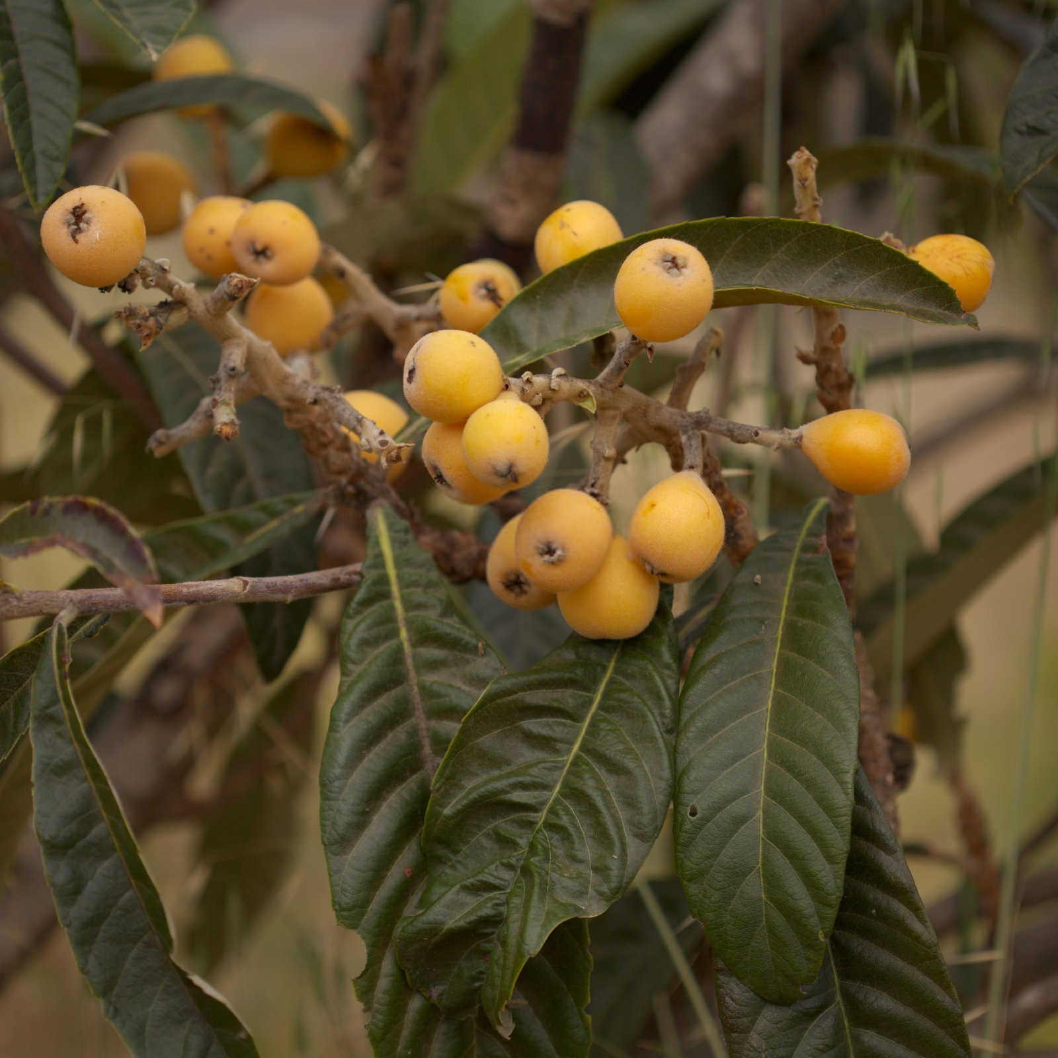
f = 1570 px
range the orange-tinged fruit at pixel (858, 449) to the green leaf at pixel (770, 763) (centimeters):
11.4
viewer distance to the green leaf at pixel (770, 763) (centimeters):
55.4
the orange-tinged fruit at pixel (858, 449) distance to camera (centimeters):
53.3
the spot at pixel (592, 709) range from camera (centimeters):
57.3
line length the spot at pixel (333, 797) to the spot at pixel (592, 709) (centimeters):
9.8
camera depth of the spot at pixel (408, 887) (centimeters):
56.5
